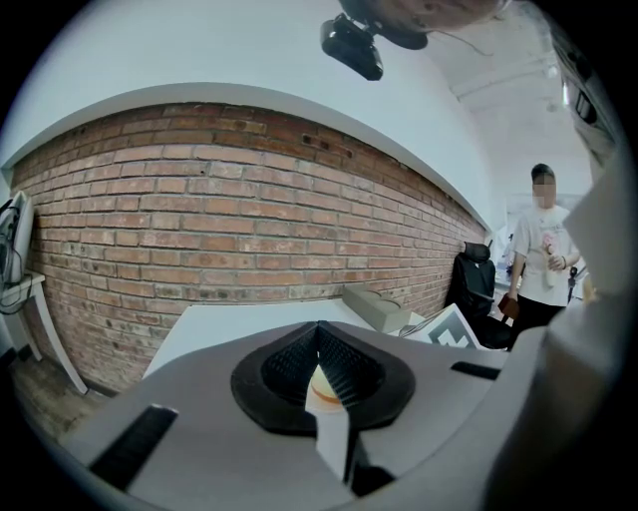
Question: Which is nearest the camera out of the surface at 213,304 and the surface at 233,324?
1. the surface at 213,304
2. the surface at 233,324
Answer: 2. the surface at 233,324

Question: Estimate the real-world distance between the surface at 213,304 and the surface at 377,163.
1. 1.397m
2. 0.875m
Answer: 2. 0.875m

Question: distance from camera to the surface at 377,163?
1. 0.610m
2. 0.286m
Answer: 1. 0.610m

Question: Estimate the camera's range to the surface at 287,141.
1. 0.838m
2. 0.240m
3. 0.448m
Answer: 3. 0.448m

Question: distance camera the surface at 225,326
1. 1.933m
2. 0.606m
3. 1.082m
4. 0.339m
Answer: 4. 0.339m

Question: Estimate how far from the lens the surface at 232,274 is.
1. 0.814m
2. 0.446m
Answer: 2. 0.446m

